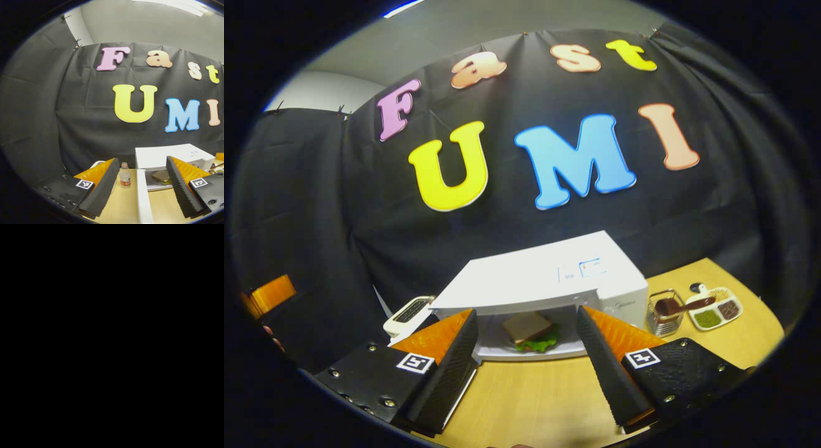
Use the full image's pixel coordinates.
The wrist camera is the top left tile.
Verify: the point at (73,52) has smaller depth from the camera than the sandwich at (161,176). nope
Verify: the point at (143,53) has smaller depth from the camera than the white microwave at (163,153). nope
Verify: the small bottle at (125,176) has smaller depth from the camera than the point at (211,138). yep
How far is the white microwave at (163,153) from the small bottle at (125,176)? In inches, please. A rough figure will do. approx. 10 inches
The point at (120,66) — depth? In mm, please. approx. 810 millimeters
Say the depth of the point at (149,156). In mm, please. approx. 460 millimeters
